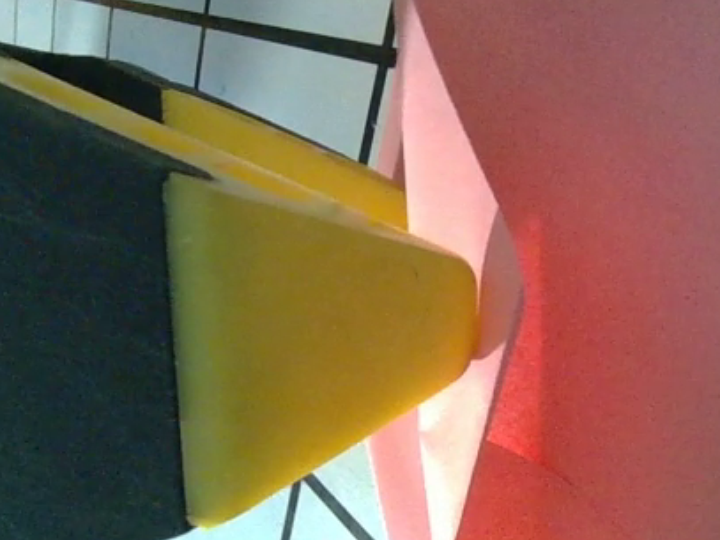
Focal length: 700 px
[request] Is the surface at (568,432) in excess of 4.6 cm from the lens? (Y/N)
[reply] Y
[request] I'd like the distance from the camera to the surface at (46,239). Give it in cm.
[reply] 6.4 cm
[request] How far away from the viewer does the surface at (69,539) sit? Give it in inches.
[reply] 2.8 in
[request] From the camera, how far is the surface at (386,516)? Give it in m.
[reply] 0.144 m
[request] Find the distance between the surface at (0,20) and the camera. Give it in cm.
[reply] 51.1 cm
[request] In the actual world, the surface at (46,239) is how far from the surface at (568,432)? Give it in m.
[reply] 0.080 m
